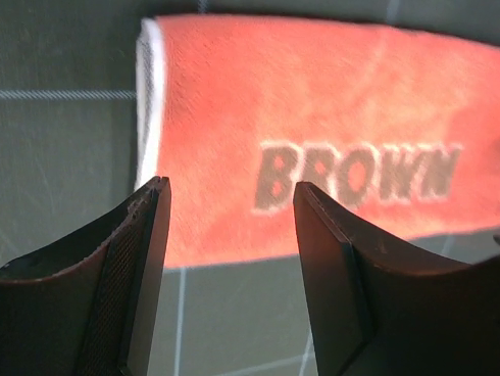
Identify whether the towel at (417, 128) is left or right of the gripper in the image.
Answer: right
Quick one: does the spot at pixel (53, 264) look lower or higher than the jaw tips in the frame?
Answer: lower
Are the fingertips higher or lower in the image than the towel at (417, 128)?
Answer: lower
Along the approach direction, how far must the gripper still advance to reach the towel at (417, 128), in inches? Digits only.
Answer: 2.9
